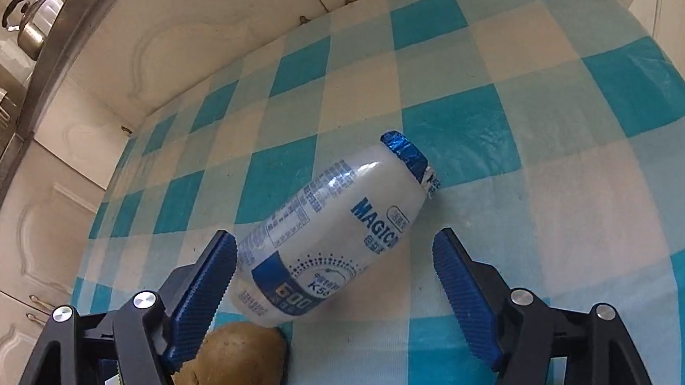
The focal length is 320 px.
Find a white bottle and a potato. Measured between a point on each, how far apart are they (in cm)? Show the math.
White bottle: at (334, 228), depth ~ 10.9 cm
Potato: at (231, 382), depth ~ 10.6 cm
Offset in the image plane ~ 8.6 cm
Depth offset = 10.9 - 10.6 = 0.3 cm
Distance = sqrt(offset in the image plane**2 + depth offset**2) = sqrt(8.6**2 + 0.3**2) = 8.6 cm
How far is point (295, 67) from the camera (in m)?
0.27
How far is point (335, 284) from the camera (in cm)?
11.3
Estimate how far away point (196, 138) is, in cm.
29.1
